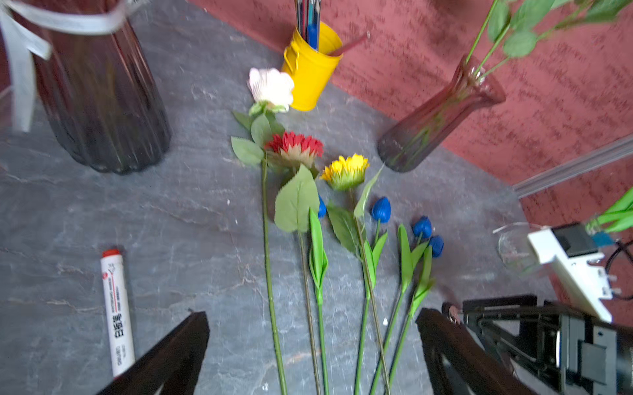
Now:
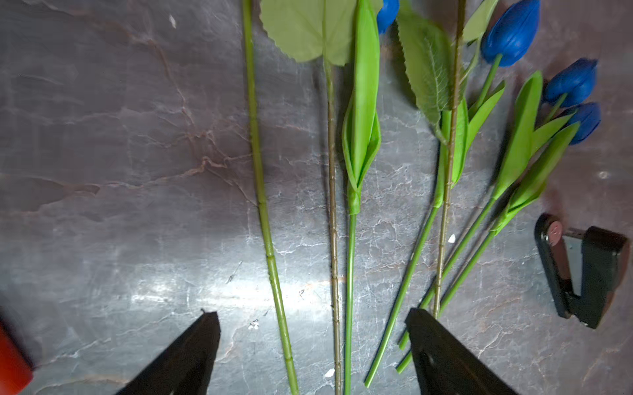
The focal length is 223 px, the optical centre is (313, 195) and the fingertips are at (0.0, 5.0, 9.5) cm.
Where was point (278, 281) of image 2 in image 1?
[279, 349]
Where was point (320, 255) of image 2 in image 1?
[303, 333]
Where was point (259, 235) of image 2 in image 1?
[269, 319]
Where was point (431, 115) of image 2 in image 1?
[350, 248]
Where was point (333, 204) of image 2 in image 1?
[308, 300]
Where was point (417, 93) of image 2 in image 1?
[340, 239]
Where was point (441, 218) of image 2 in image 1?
[372, 305]
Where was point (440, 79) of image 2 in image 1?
[352, 232]
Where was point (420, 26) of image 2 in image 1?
[338, 211]
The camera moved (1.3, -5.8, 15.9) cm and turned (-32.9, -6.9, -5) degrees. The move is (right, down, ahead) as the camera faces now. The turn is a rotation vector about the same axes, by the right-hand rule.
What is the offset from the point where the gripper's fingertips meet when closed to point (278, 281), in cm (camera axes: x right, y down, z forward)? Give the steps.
Same point in image 1: (279, 349)
Lens distortion: small, but non-square pixels can throw off triangulation
Depth by eye ≈ 15.6 cm
Right of the camera ≈ -2.5 cm
Down from the camera ≈ 5.6 cm
From the fingertips = (right, down, depth) - fingertips = (-2.5, 5.6, 15.6) - (0.0, 5.0, 9.5) = (-2.5, 0.6, 6.1) cm
If I closed now, would that point be between the fingertips? no
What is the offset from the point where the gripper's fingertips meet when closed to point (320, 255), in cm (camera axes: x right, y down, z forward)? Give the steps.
Same point in image 1: (303, 333)
Lens distortion: small, but non-square pixels can throw off triangulation
Depth by eye ≈ 16.8 cm
Right of the camera ≈ 0.5 cm
Down from the camera ≈ 4.2 cm
From the fingertips = (right, down, depth) - fingertips = (0.5, 4.2, 16.8) - (0.0, 5.0, 9.5) = (0.5, -0.8, 7.3) cm
If I closed now, would that point be between the fingertips? no
